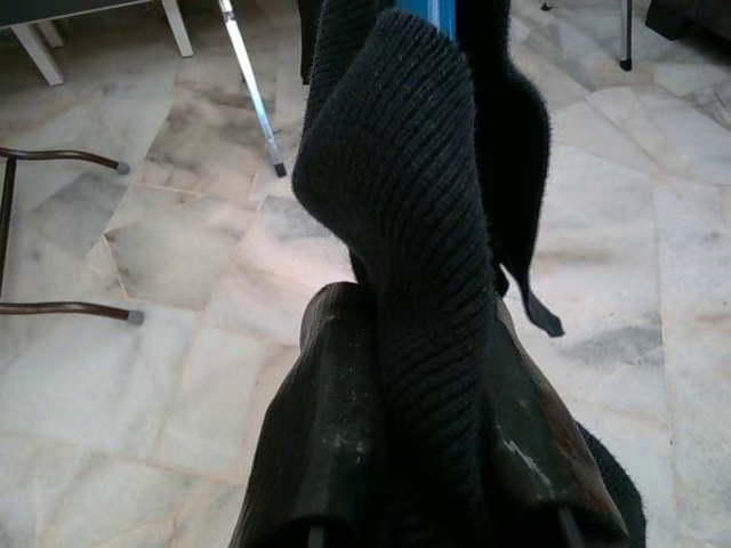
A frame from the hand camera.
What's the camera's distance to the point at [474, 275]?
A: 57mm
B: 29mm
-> A: 57mm
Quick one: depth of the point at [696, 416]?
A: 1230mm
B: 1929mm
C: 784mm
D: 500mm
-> C: 784mm
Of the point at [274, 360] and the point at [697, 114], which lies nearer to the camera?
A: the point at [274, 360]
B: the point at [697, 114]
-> A: the point at [274, 360]
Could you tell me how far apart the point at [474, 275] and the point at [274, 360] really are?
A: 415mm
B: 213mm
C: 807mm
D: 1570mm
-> C: 807mm
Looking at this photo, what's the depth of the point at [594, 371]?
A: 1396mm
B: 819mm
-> B: 819mm
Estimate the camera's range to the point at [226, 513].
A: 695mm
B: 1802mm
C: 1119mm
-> A: 695mm
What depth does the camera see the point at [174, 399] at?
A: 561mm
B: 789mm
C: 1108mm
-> B: 789mm
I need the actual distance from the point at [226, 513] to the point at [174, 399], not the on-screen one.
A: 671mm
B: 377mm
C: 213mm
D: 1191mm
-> C: 213mm
